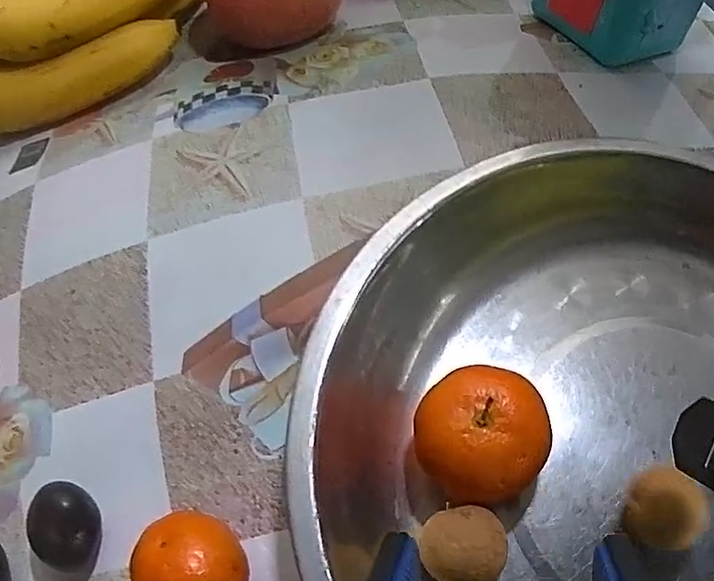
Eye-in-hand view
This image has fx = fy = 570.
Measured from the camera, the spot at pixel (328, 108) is 10.1 inches away.
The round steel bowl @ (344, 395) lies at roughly 6.2 inches from the camera.
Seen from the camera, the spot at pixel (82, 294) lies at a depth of 8.6 inches.
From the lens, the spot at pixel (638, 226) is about 7.9 inches away.
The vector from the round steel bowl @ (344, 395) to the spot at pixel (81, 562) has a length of 4.1 inches.
